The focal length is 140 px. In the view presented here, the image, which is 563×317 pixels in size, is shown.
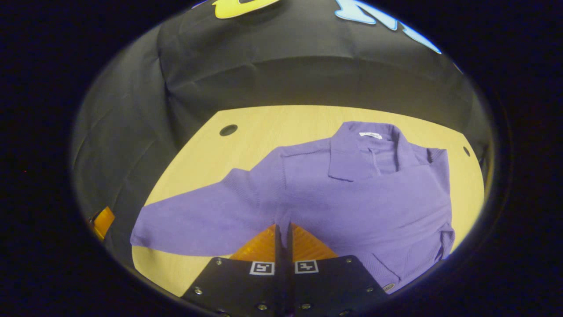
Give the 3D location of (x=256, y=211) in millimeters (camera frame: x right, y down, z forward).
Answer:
(-38, 85, 199)

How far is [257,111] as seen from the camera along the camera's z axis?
1.459 ft

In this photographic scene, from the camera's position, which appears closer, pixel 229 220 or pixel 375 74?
pixel 229 220

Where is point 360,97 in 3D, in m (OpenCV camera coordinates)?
(0.235, -0.219, 0.332)

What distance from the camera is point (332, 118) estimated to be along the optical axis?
0.346 meters

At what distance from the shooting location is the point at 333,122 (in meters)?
0.332

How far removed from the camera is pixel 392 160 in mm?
214

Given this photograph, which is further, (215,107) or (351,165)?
(215,107)

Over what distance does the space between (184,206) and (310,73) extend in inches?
18.85

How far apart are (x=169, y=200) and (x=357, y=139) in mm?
435

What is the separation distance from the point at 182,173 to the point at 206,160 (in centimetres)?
8.1

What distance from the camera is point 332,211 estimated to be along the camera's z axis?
17.6 cm

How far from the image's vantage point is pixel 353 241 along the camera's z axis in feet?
0.460

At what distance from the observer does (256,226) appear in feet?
0.594

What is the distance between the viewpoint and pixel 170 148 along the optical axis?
0.581 meters

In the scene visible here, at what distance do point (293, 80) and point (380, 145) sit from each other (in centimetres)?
31.3

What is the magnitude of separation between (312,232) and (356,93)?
41.2cm

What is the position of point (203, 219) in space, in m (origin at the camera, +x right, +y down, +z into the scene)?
(-0.134, 0.111, 0.196)

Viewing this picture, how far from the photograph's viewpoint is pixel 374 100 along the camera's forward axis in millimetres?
323

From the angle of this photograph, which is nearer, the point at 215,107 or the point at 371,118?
the point at 371,118

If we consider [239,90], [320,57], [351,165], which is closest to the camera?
[351,165]

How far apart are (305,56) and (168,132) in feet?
2.260

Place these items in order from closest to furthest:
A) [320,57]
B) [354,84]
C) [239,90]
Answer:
[320,57] < [354,84] < [239,90]
